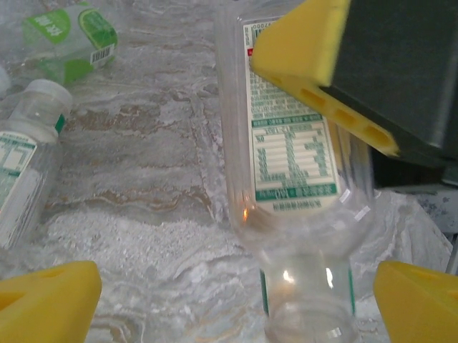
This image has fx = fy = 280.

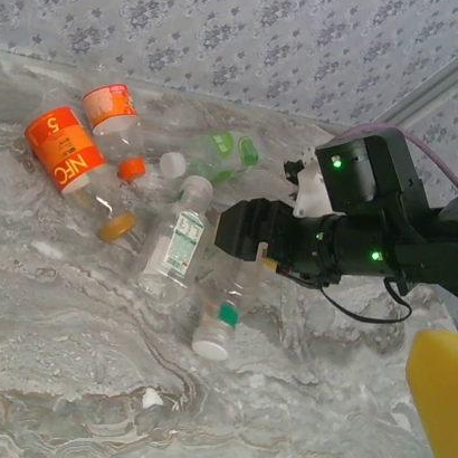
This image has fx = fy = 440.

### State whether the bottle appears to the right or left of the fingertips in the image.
left

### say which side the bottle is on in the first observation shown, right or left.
left

